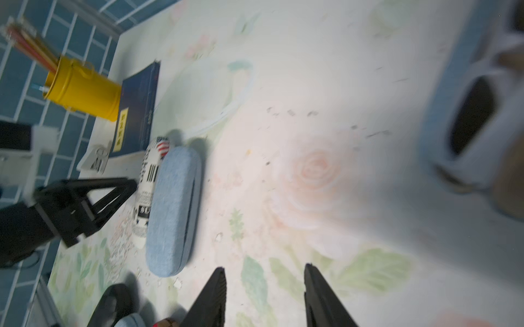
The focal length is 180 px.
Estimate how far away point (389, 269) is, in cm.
14.3
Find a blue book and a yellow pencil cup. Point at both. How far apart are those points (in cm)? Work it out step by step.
Blue book: pixel (139, 85), depth ≈ 41.1 cm
Yellow pencil cup: pixel (80, 90), depth ≈ 38.8 cm
Gap across the image ≈ 10.9 cm
Depth gap = 41.1 - 38.8 = 2.3 cm
Straight-line distance = √(gap across the image² + depth gap²) = √(10.9² + 2.3²) = 11.1 cm
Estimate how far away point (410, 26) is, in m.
0.17
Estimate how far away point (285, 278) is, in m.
0.18
